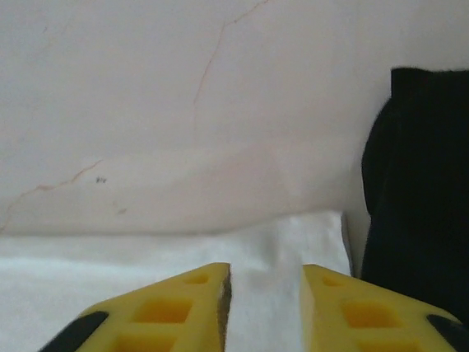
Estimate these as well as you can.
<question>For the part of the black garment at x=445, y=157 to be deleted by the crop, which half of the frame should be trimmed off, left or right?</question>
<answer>right</answer>
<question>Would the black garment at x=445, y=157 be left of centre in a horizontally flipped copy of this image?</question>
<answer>yes</answer>
